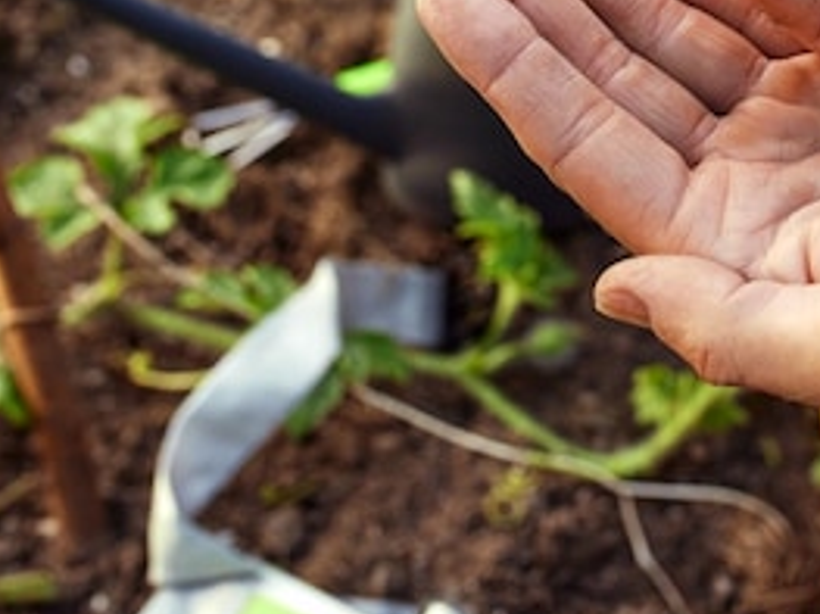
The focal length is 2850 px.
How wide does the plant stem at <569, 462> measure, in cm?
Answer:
0.5 centimetres.
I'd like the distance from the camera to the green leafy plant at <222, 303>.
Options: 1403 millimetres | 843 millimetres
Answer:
843 millimetres
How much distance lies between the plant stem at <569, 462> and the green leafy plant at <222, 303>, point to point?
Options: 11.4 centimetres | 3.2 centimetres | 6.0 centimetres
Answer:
11.4 centimetres
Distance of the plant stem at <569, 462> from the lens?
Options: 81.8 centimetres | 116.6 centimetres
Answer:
81.8 centimetres
